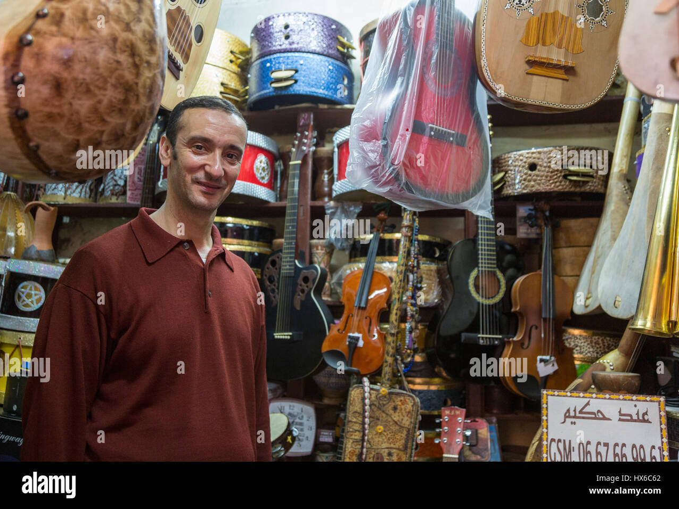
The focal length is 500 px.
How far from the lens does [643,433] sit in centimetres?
127

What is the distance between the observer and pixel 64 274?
1.10m

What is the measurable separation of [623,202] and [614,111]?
3.39 feet

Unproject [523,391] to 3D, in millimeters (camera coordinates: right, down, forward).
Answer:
(905, 673, 2467)

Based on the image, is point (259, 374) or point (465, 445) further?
point (465, 445)

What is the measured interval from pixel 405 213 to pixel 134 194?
1.77m

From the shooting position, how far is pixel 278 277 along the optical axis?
2.85 metres

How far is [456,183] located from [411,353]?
49.8 inches

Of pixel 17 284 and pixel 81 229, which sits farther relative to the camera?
pixel 81 229

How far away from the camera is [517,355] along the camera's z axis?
8.00ft

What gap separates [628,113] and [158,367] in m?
2.31

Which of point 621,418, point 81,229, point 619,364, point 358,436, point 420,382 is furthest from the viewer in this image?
point 81,229

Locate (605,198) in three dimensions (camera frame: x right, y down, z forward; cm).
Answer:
(128, -27, 241)

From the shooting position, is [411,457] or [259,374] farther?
[411,457]

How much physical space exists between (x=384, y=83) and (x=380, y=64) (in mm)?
78

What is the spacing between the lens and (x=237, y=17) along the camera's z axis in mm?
3759

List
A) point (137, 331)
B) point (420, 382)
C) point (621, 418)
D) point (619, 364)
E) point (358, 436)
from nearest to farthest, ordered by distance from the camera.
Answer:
point (137, 331), point (621, 418), point (619, 364), point (358, 436), point (420, 382)

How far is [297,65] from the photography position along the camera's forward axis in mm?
2841

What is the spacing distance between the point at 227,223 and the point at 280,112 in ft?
2.57

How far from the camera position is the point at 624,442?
1275 mm

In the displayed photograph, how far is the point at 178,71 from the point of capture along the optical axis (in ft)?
3.61

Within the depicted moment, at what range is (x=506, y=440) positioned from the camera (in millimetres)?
3080

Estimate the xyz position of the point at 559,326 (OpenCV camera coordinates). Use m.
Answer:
(1.11, 0.36, 2.52)
